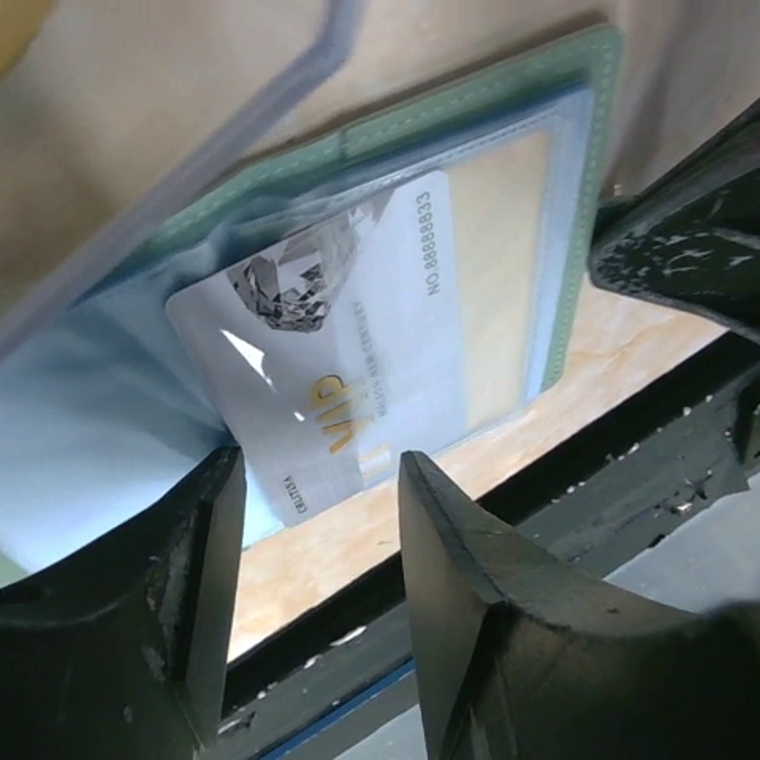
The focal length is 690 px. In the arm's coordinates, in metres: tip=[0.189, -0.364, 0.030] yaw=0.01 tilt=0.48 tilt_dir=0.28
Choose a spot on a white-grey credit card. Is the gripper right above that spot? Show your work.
White-grey credit card: pixel (333, 339)
Going straight down, the gripper lands at: (294, 434)
Error right in the image ≈ 0.009 m
Error up in the image ≈ 0.026 m
Image right, in the arm's axes = (cos(yaw), sin(yaw)) = (cos(0.01), sin(0.01)) = (1.000, 0.010)
Image up, in the arm's axes = (-sin(yaw), cos(yaw)) = (-0.010, 1.000)
Move = error right * image right + error up * image up = 0.009 * (1.000, 0.010) + 0.026 * (-0.010, 1.000) = (0.009, 0.026) m
New position = tip + move = (0.189, -0.364) + (0.009, 0.026) = (0.198, -0.338) m
Length of the move = sqrt(0.009^2 + 0.026^2) = 0.028 m
Lined up (within 0.02 m)? 0.028 >= 0.02, so no
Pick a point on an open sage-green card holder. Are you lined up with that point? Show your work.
Open sage-green card holder: pixel (573, 190)
Going straight down, the gripper lands at: (294, 434)
Error right in the image ≈ 0.065 m
Error up in the image ≈ 0.047 m
Image right, in the arm's axes = (cos(yaw), sin(yaw)) = (cos(0.01), sin(0.01)) = (1.000, 0.010)
Image up, in the arm's axes = (-sin(yaw), cos(yaw)) = (-0.010, 1.000)
Move = error right * image right + error up * image up = 0.065 * (1.000, 0.010) + 0.047 * (-0.010, 1.000) = (0.065, 0.048) m
New position = tip + move = (0.189, -0.364) + (0.065, 0.048) = (0.254, -0.316) m
Length of the move = sqrt(0.065^2 + 0.048^2) = 0.081 m
Lined up (within 0.02 m)? 0.081 >= 0.02, so no
